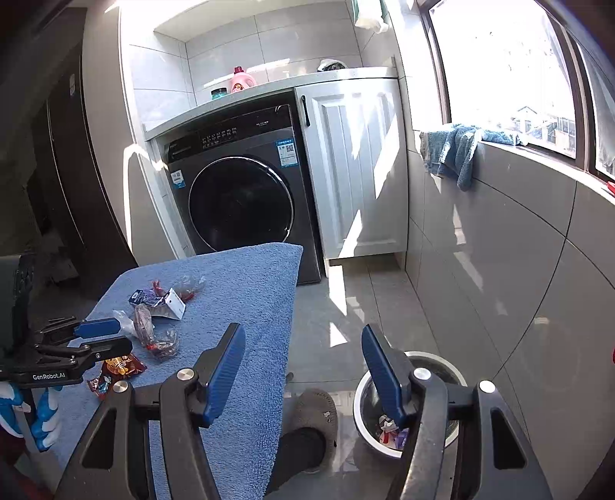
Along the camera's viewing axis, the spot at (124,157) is 762 mm out.
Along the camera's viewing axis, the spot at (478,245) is 440 mm out.
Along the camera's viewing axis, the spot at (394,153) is 819 mm out.
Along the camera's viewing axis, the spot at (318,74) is 660 mm out.
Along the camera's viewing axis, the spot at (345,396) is 677 mm out.
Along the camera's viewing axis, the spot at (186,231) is 1080 mm out.
